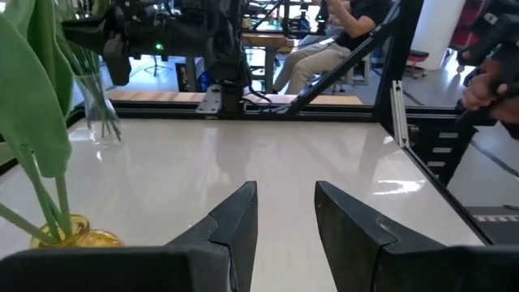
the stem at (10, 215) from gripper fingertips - 165 mm
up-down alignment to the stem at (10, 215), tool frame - down 33 mm
